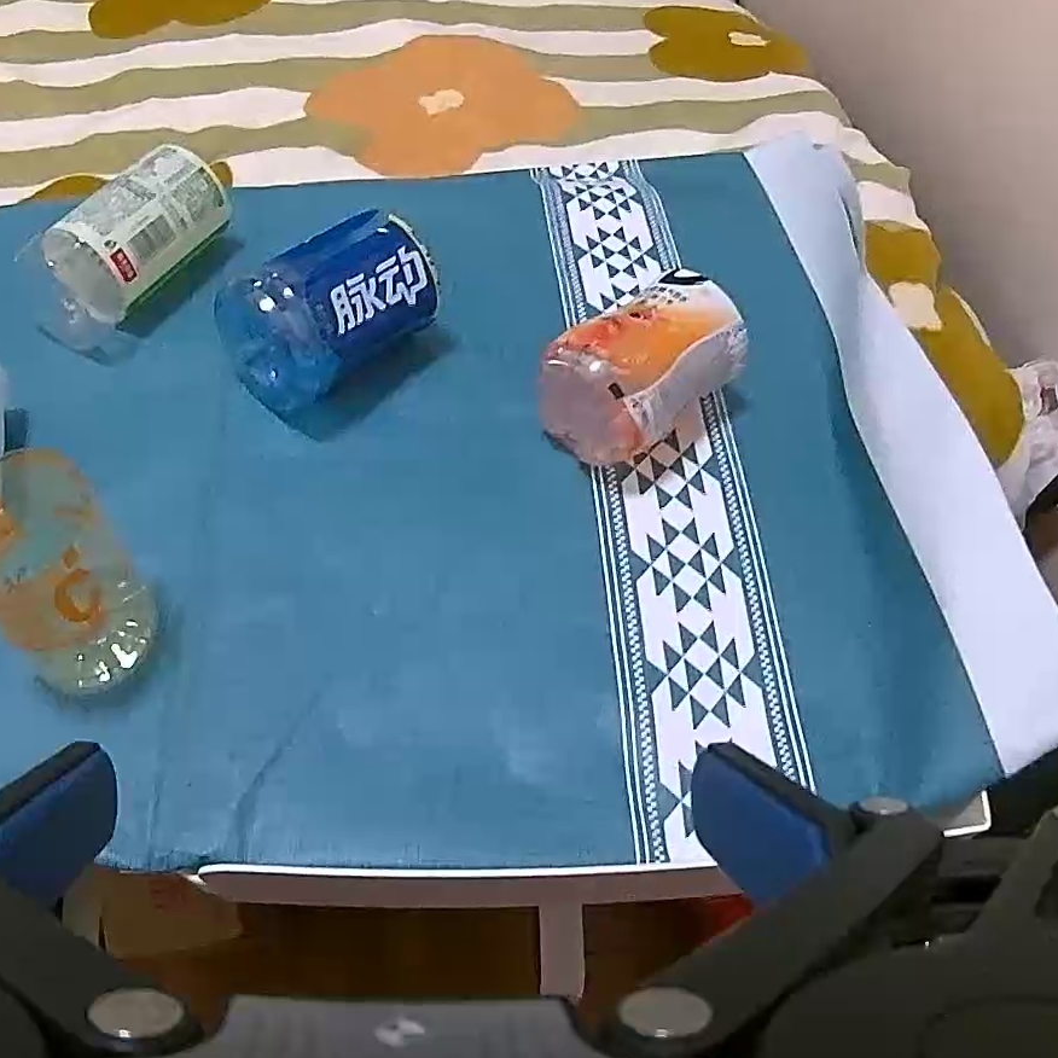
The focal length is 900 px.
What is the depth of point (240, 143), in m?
0.86
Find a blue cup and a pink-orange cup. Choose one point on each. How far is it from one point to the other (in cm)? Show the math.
Blue cup: at (333, 314), depth ≈ 37.0 cm
Pink-orange cup: at (645, 365), depth ≈ 34.7 cm
Offset across the image ≈ 12.8 cm
Depth offset = 37.0 - 34.7 = 2.3 cm
Straight-line distance = √(offset across the image² + depth offset²) = √(12.8² + 2.3²) = 13.0 cm
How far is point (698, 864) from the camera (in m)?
0.28
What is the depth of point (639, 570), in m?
0.36
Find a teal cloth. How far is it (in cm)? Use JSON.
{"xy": [385, 570], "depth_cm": 36.3}
